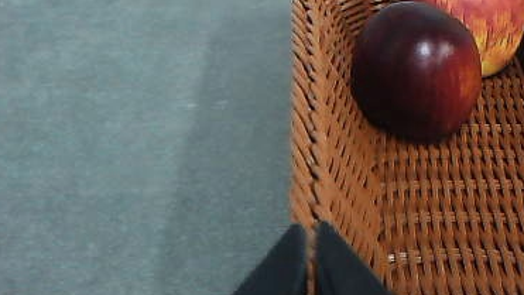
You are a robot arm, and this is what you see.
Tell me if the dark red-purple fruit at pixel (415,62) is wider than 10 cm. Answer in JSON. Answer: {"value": false}
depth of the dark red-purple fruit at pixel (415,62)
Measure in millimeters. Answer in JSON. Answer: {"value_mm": 293}
